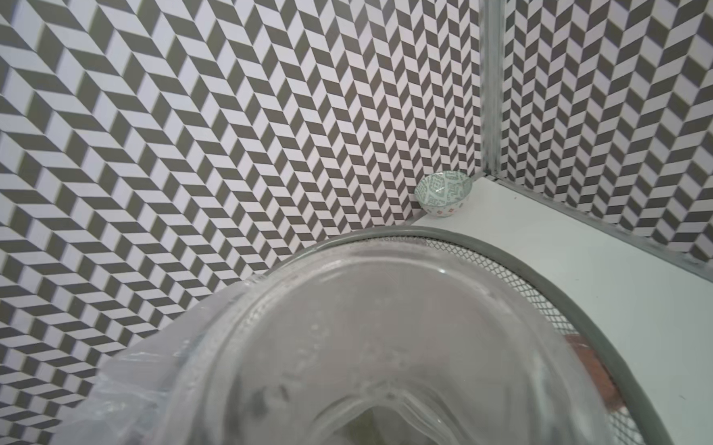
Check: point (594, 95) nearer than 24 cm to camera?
No
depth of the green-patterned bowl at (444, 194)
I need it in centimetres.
52 cm
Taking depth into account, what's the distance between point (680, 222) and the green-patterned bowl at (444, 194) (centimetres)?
33 cm
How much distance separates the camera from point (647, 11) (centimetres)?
31 cm
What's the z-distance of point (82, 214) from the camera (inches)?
13 in
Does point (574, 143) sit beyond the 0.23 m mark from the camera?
Yes
